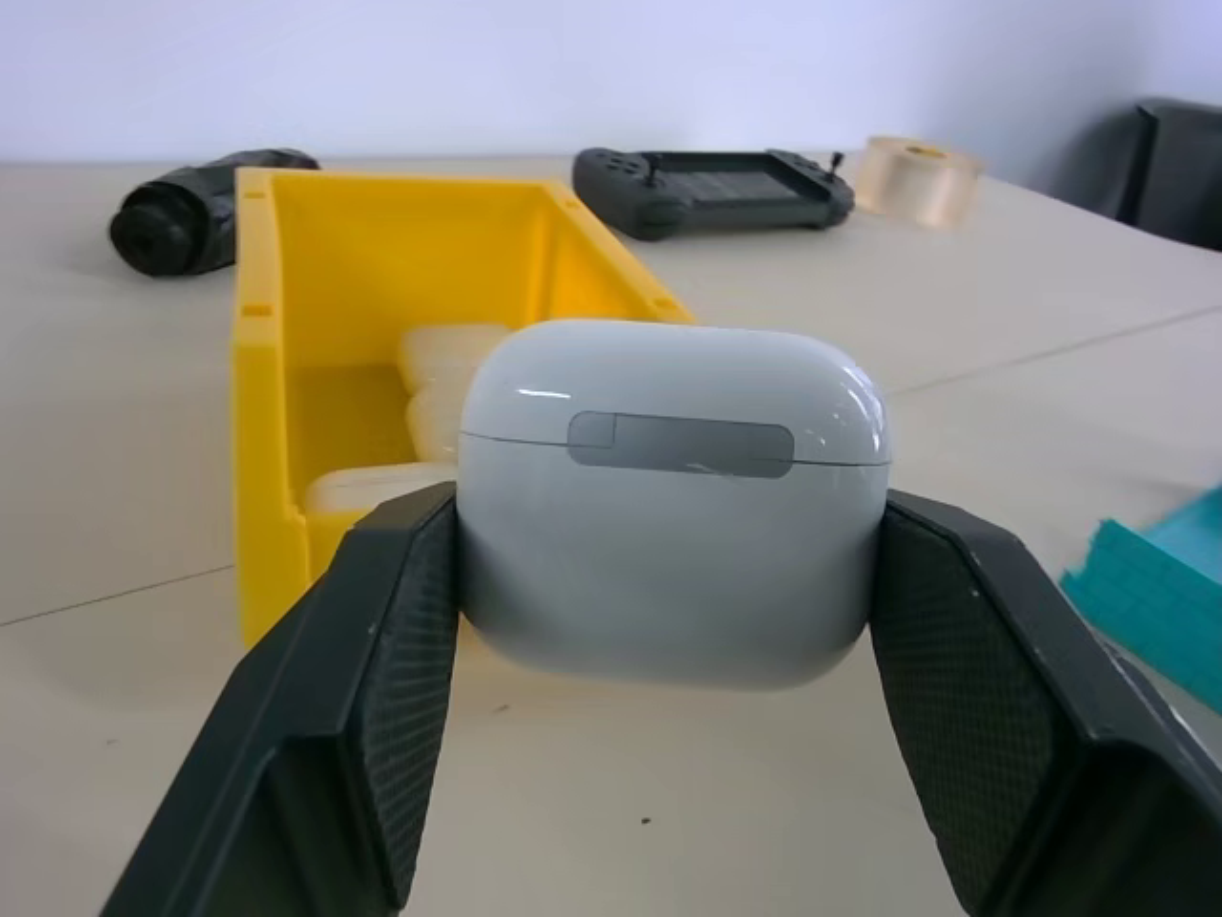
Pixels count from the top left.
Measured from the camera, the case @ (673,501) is 3.3 in away.
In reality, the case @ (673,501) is 1.9 in wide.
